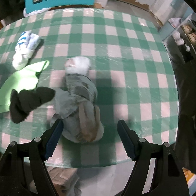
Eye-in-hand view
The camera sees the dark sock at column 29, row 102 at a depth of 11.7 centimetres.
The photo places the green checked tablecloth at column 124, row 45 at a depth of 19.8 centimetres.
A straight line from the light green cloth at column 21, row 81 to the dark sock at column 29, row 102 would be 7.1 centimetres long.
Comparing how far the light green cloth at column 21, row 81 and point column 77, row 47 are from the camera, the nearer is the light green cloth at column 21, row 81.
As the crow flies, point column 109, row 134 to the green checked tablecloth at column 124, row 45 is 20.5 centimetres.
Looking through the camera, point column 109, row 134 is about 15.4 centimetres away.
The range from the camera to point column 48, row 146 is 6.3 centimetres.
